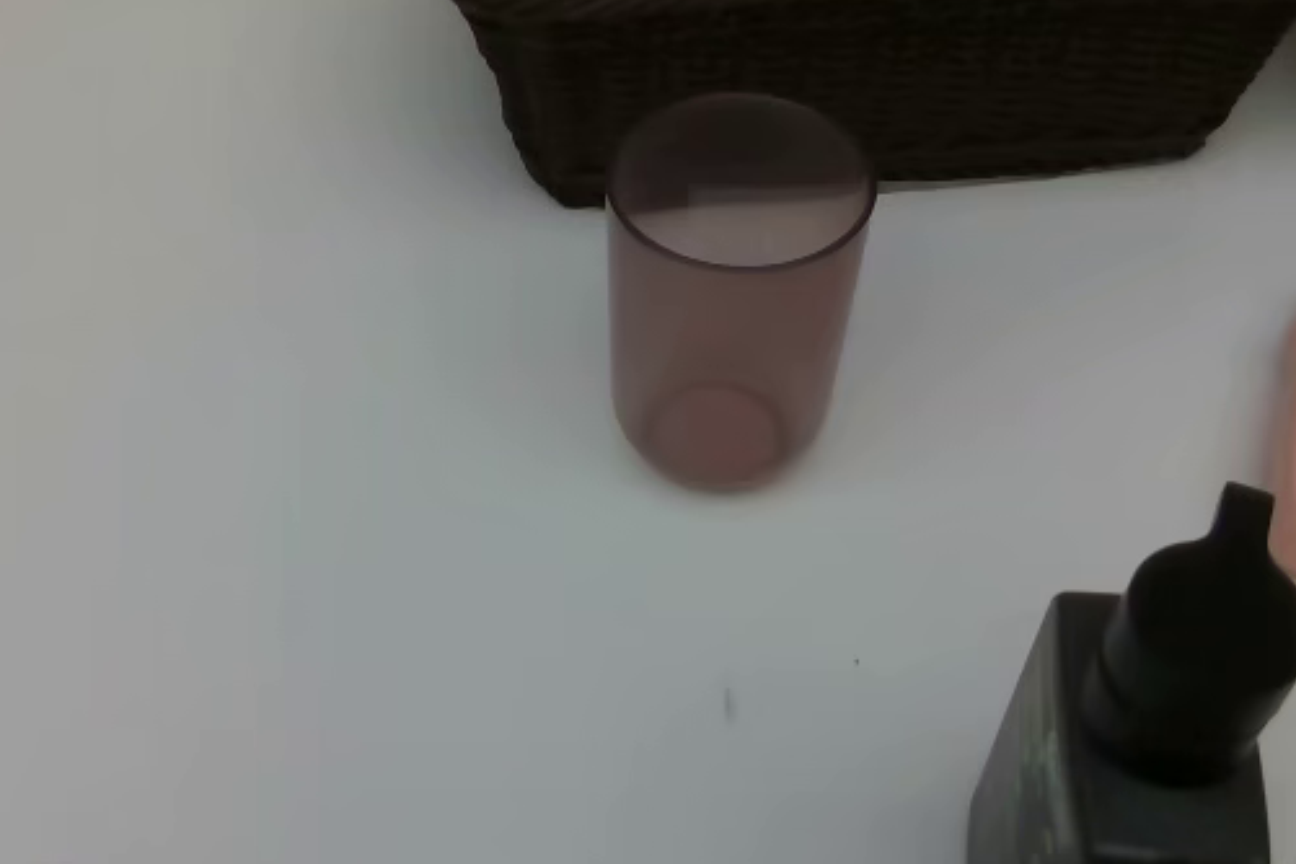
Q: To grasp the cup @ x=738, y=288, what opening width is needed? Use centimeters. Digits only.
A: 6.1
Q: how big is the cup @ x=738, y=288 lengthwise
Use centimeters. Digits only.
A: 10.5
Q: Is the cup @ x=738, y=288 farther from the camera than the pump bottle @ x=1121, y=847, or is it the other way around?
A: cup
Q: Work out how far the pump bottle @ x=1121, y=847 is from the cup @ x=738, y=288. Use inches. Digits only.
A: 6.3
